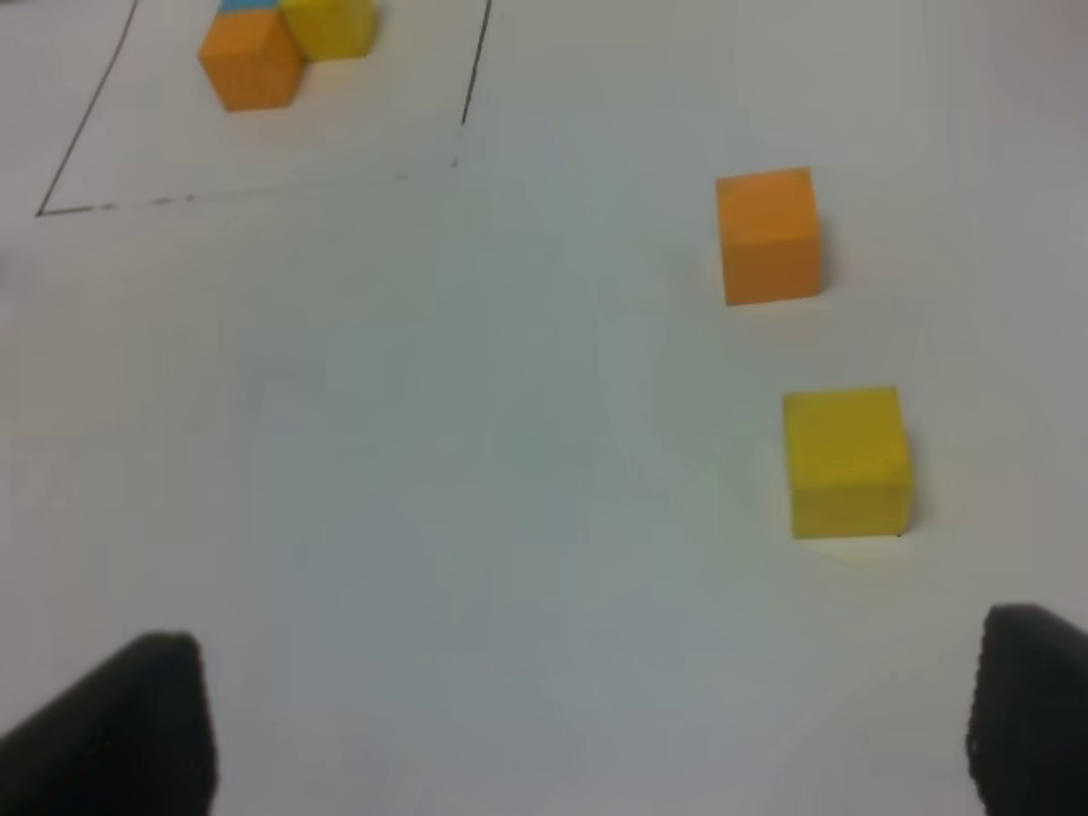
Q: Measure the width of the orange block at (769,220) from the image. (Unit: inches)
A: 1.6 inches
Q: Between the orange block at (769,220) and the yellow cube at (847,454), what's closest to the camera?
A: The yellow cube.
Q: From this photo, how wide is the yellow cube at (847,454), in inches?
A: I'd estimate 1.6 inches.
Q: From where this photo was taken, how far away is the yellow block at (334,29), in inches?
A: Around 24.3 inches.
